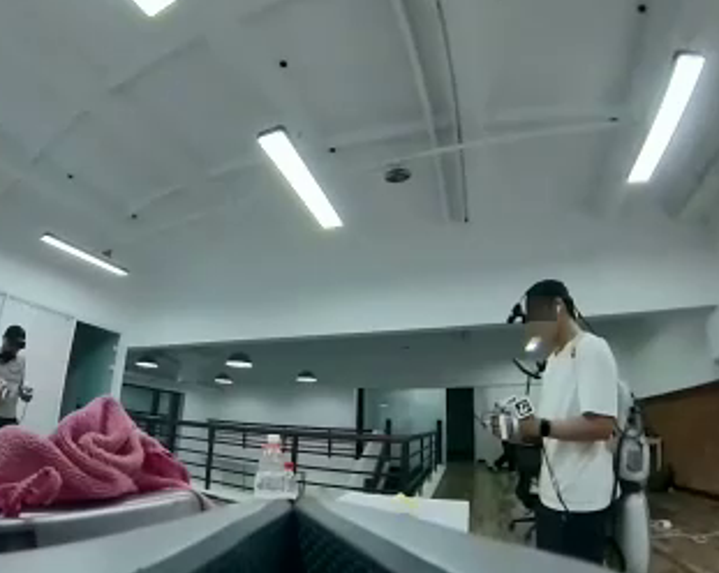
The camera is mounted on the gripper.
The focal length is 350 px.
depth separation pixel (x=230, y=21) to pixel (x=12, y=313)	1.04 metres
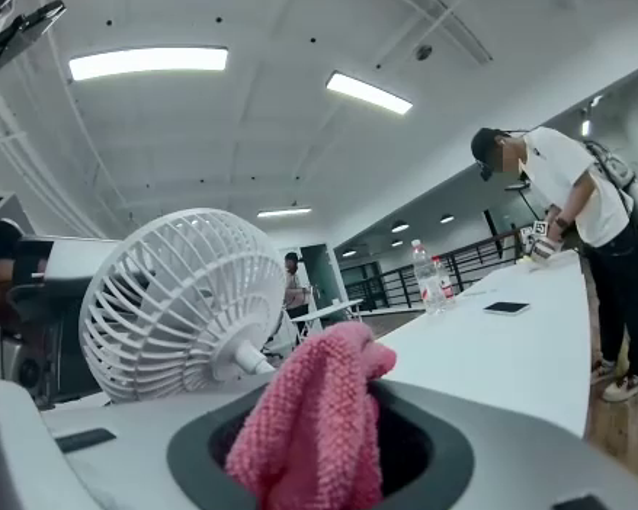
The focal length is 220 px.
depth separation pixel (x=178, y=93) to pixel (x=361, y=259)	3.62 metres
